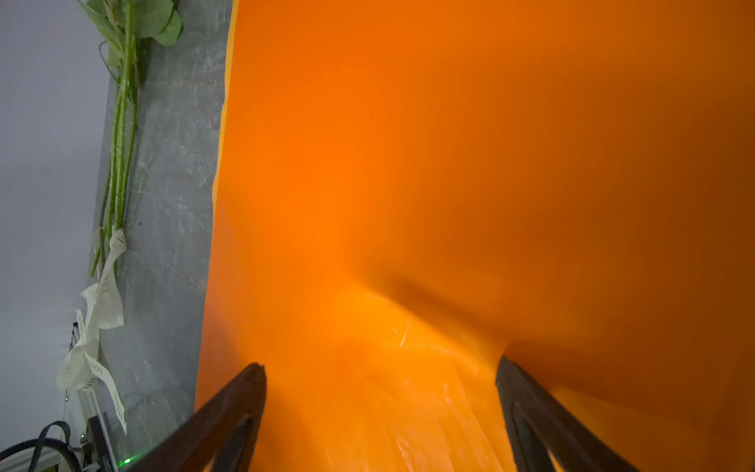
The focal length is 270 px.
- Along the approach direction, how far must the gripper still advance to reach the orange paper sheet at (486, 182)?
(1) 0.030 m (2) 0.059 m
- 1
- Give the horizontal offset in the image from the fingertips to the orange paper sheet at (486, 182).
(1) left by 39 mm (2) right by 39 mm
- 2
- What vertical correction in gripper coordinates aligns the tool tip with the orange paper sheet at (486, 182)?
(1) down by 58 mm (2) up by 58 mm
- 2
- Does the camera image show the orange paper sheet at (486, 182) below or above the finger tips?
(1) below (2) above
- 2
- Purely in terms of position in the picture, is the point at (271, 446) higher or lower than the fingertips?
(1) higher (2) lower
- 2
